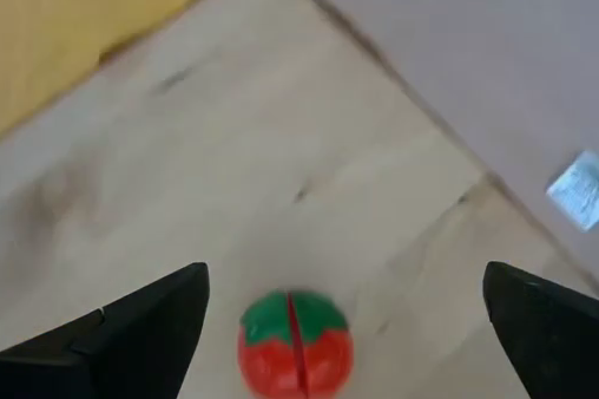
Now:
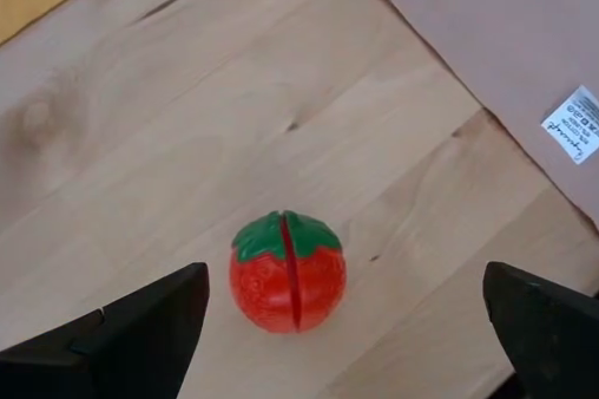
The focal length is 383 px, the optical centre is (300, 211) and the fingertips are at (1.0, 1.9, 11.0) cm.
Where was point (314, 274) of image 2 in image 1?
[320, 357]
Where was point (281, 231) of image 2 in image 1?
[287, 315]
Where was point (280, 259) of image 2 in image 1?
[287, 344]
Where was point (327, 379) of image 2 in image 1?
out of view
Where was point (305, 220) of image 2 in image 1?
[312, 299]
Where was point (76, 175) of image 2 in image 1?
[88, 247]
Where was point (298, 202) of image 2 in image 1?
[306, 272]
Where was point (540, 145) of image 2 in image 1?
[546, 210]
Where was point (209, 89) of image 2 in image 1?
[218, 160]
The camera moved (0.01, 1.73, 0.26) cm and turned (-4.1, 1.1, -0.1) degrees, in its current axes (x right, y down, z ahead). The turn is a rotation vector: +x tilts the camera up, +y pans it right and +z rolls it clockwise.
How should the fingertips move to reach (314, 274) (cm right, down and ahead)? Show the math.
In image 1: (320, 357)
Lens distortion: small
Corrected for the turn = (320, 357) rotated by (4.1, -1.1, 0.1) degrees = (312, 326)
Shift in y = 326 - 274 = 52 px
Pixels from centre = 326 - 211 = 115 px
Depth = (focal length * move down - pixels from centre * move ahead) / shift = (383 * 1.73 - 115 * 0.26) / 52 = (662.59 - 29.9) / 52 = 632.69 / 52 = 12.2 cm
Right of the camera = (x - centre x) * depth / focal length = (314 - 300) * 12.2 / 383 = 0.4 cm
Down from the camera = (y - centre y) * depth / focal length = (274 - 211) * 12.2 / 383 = 2.0 cm
Offset = (right, down, depth) - fingertips = (0.4, 2.0, 12.2) - (1.0, 1.9, 11.0) = (-0.6, 0.1, 1.2) cm
Would the fingertips close on that exact spot? maybe
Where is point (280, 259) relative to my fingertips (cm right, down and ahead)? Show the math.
In image 1: (287, 344)
Lens distortion: small
Corrected for the turn = (287, 344) rotated by (4.1, -1.1, 0.1) degrees = (280, 314)
Shift in y = 314 - 259 = 55 px
Pixels from centre = 314 - 211 = 103 px
Depth = (focal length * move down - pixels from centre * move ahead) / shift = (383 * 1.73 - 103 * 0.26) / 55 = (662.59 - 26.78) / 55 = 635.81 / 55 = 11.6 cm
Right of the camera = (x - centre x) * depth / focal length = (280 - 300) * 11.6 / 383 = -0.6 cm
Down from the camera = (y - centre y) * depth / focal length = (259 - 211) * 11.6 / 383 = 1.5 cm
Offset = (right, down, depth) - fingertips = (-0.6, 1.5, 11.6) - (1.0, 1.9, 11.0) = (-1.6, -0.4, 0.6) cm
Would the fingertips close on that exact spot? maybe
